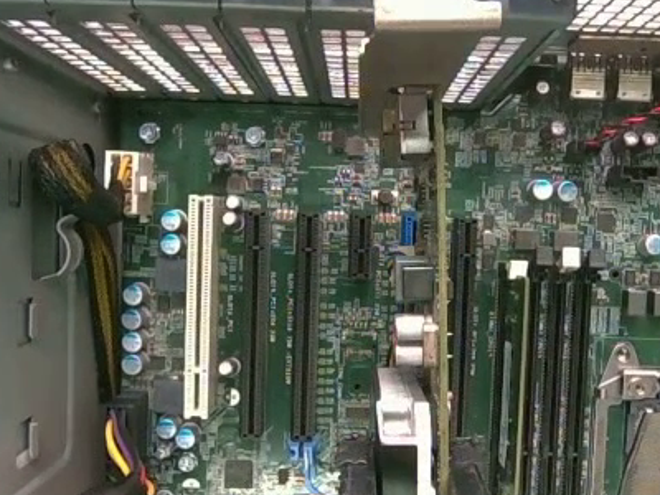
Input: Camera-wise, the vented slot covers seen at column 58, row 50 or the surface at column 276, row 454, which is closer?
1. the surface at column 276, row 454
2. the vented slot covers seen at column 58, row 50
Output: 2. the vented slot covers seen at column 58, row 50
Input: What's the length of the vector from the motherboard seen at column 287, row 188 to the vented slot covers seen at column 58, row 50?
1. 97 millimeters
2. 31 millimeters
3. 18 millimeters
4. 55 millimeters
Output: 1. 97 millimeters
Input: i need the depth for the motherboard seen at column 287, row 188
1. 259 millimeters
2. 1106 millimeters
3. 536 millimeters
4. 2282 millimeters
Output: 1. 259 millimeters
Input: Not the pixel distance, the real one: how far is the surface at column 276, row 454 from the surface at column 263, row 372?
1. 34 millimeters
2. 53 millimeters
3. 22 millimeters
Output: 1. 34 millimeters
Input: how far away is the surface at column 467, row 330 from the camera in this shot
1. 394 millimeters
2. 164 millimeters
3. 254 millimeters
4. 106 millimeters
Output: 3. 254 millimeters
